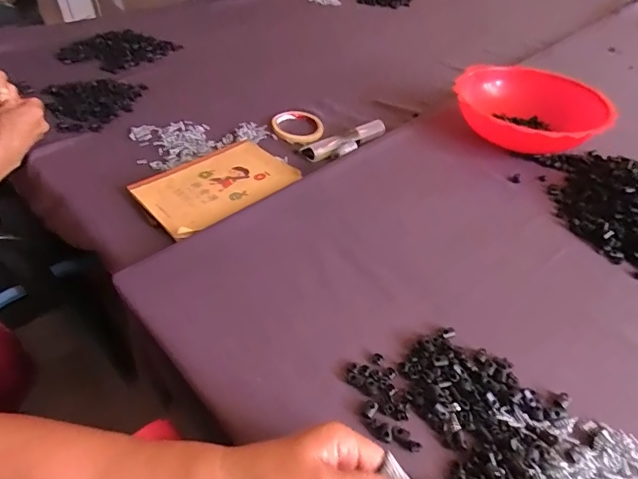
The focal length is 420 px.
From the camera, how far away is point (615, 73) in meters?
1.04

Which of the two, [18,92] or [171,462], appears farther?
[18,92]

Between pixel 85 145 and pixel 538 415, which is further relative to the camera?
pixel 85 145

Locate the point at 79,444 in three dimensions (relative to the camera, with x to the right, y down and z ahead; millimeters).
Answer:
(-166, 142, 293)

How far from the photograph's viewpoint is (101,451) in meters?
0.29

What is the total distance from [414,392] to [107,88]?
0.81m

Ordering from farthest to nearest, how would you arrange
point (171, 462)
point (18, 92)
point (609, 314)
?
1. point (18, 92)
2. point (609, 314)
3. point (171, 462)

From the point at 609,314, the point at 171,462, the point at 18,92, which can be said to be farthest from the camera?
the point at 18,92

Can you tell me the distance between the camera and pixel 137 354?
0.63 meters

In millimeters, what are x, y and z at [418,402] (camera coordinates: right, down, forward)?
(91, 149, 388)

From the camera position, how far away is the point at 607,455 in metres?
0.36

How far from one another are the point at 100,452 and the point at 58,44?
1.08m

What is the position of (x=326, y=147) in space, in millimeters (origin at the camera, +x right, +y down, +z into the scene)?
(13, -154, 708)

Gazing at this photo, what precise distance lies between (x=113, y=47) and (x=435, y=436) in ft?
3.54

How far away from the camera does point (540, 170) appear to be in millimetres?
686

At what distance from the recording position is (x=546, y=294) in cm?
50.5

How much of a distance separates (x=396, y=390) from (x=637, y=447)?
0.695ft

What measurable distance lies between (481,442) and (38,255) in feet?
2.39

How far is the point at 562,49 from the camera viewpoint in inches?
44.31

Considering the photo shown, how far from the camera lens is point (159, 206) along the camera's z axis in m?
0.57

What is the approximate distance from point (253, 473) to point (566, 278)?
0.44 meters

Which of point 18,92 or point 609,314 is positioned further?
point 18,92

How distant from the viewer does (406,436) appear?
0.36m
